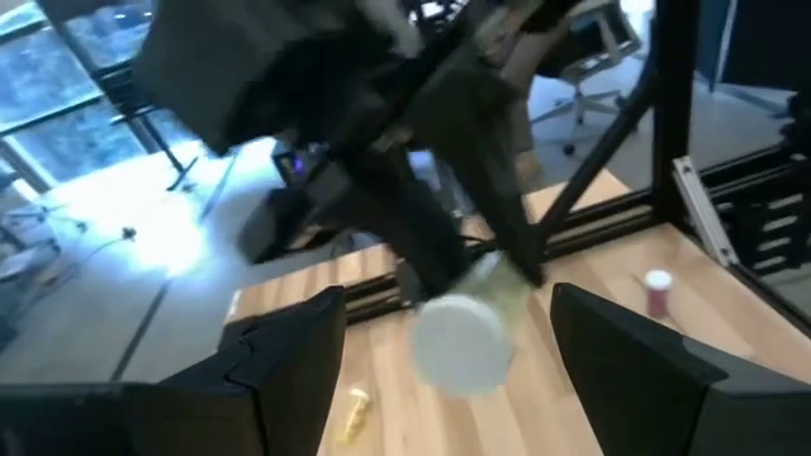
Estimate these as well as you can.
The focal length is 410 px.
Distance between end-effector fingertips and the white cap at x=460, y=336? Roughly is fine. Roughly 1 cm
